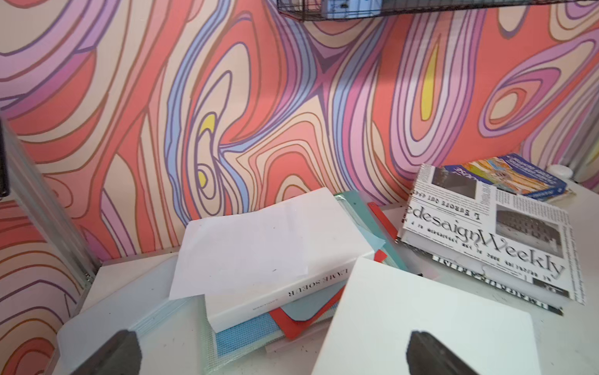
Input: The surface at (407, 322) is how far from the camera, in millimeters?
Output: 253 mm.
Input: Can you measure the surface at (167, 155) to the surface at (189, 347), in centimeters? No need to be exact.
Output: 30 cm.
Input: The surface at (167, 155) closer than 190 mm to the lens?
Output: No.
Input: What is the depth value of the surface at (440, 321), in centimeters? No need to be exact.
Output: 25 cm.
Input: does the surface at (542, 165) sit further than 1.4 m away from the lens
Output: No.
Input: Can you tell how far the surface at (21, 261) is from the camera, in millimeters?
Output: 374 mm.
